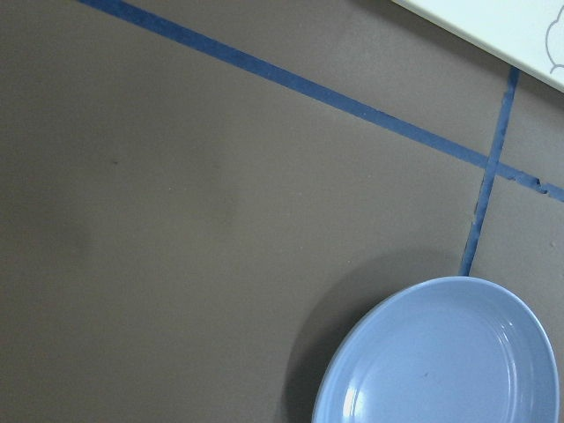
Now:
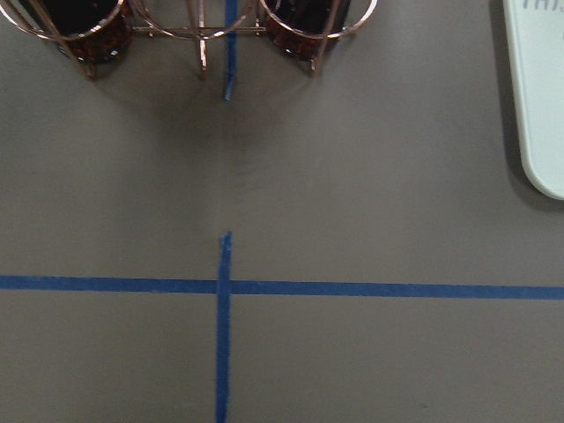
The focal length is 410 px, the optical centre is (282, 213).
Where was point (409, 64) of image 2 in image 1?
out of view
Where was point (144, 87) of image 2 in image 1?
out of view
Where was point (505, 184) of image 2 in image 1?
out of view
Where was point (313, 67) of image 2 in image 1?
out of view
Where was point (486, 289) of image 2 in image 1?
[249, 55]
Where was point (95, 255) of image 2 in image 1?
out of view
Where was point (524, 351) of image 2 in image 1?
[270, 141]
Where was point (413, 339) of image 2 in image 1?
[132, 77]
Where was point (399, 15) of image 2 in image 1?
out of view
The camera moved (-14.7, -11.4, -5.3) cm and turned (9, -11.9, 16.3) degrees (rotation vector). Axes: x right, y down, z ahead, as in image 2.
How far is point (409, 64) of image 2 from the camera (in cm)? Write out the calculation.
Same point in image 1: out of view, so can't triangulate
Depth ≈ 34.9 cm
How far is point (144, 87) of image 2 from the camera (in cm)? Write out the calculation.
Same point in image 1: out of view, so can't triangulate
Depth ≈ 32.7 cm
